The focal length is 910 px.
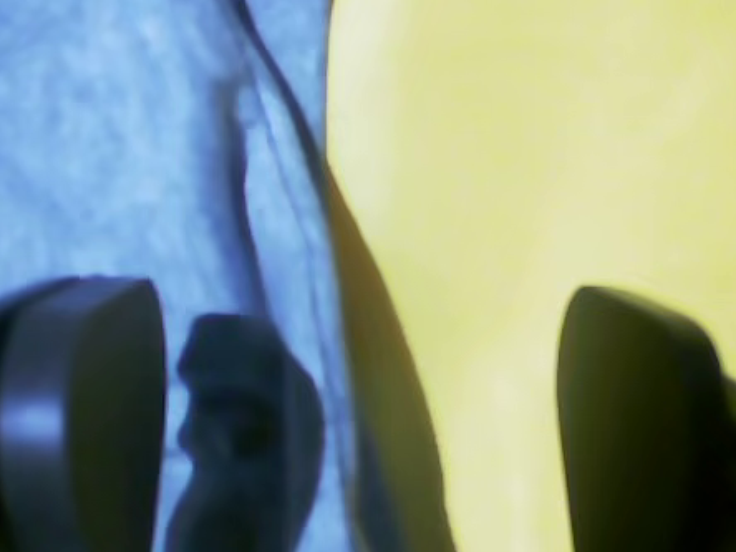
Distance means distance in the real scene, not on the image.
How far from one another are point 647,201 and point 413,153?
1.59 inches

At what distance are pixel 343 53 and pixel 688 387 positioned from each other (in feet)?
0.338

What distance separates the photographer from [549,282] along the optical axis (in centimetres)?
15.6

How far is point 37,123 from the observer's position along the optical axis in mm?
164

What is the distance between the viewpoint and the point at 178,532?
0.494ft

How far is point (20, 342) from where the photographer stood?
82 mm

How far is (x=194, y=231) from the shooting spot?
15.7cm

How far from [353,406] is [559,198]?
0.050 meters

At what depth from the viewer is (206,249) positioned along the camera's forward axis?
0.157 meters

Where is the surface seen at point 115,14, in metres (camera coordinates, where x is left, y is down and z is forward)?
(0.044, -0.045, 0.162)

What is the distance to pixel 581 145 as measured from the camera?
159 millimetres

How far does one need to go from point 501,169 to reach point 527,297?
2.3 centimetres

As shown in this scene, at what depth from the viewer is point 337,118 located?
0.542 ft

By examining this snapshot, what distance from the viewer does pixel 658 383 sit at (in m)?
0.087

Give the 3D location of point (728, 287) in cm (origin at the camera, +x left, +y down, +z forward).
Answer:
(-5.9, 0.2, 15.2)

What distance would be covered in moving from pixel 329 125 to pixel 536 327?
51 millimetres

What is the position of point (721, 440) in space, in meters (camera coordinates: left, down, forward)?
(-0.031, 0.015, 0.080)

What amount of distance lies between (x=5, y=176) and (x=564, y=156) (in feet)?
0.323
